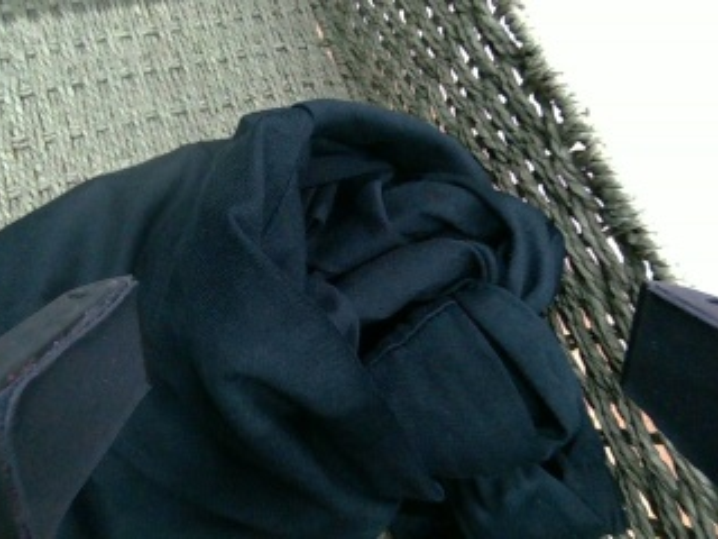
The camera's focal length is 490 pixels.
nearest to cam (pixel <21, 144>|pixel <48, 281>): Pixel <48, 281>.
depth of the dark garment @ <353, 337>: 12 centimetres.
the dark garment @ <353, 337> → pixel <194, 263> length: 4 centimetres.
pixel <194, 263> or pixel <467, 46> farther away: Pixel <467, 46>.
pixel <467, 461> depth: 13 centimetres.
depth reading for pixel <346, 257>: 14 centimetres.
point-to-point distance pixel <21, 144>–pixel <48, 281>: 11 centimetres.
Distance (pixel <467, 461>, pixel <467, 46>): 13 centimetres.
